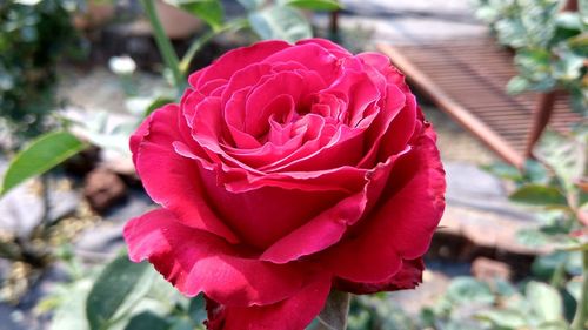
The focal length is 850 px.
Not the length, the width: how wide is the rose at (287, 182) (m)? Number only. 0.101
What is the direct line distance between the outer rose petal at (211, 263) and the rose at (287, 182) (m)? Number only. 0.035
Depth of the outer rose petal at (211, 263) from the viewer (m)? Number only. 0.261
